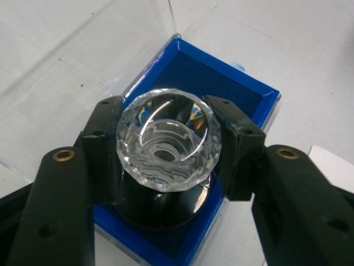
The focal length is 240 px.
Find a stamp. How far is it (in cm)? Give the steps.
Position in the image: (168, 142)
Edges: (169, 89), (169, 192)
Span in pixels = 192 - 89 = 103 px
True span ≈ 4.3 cm
Depth = focal length · true span / span in pixels = 240 · 4.3 / 103 = 10.0 cm
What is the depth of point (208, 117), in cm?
9.6
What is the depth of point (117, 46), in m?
0.19
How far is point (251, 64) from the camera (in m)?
0.19
